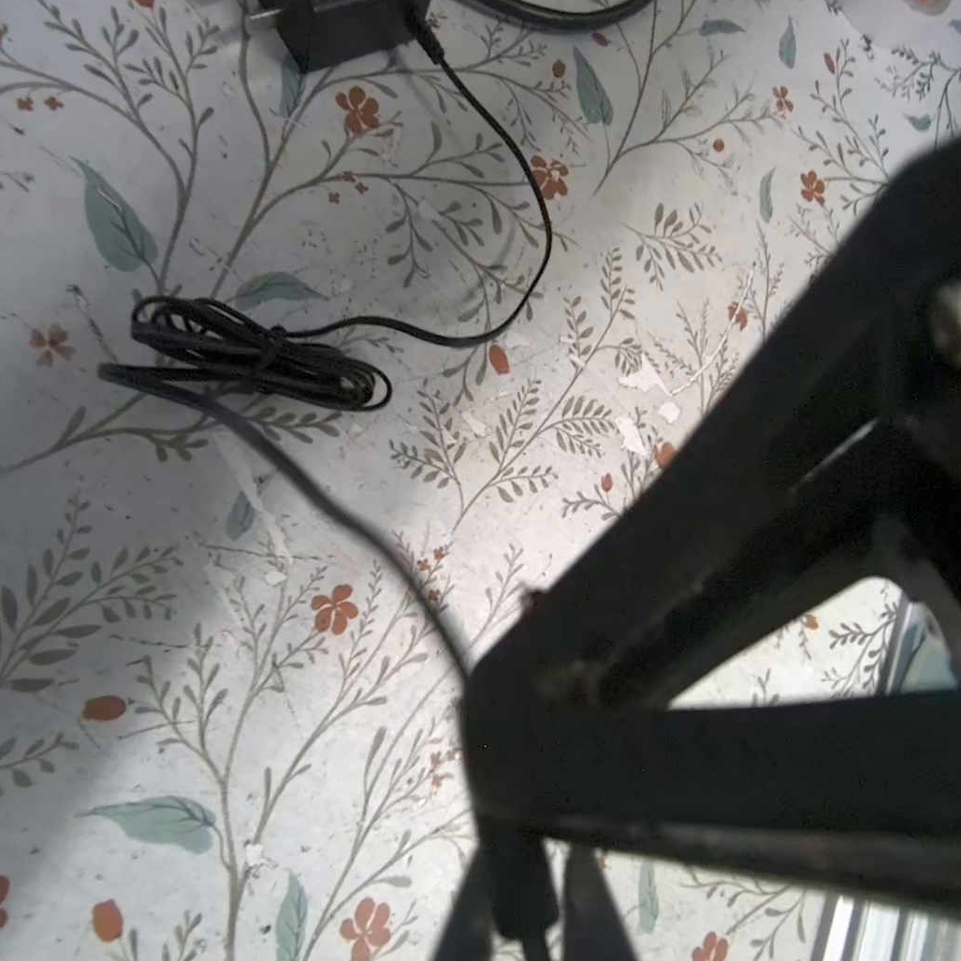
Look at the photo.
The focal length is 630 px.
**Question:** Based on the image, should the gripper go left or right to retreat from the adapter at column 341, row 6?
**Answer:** right

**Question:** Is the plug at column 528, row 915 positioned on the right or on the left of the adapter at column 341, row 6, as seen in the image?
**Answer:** right

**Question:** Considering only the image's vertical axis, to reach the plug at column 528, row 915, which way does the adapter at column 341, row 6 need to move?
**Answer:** down

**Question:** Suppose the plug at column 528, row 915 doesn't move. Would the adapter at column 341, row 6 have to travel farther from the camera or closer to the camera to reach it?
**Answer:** closer

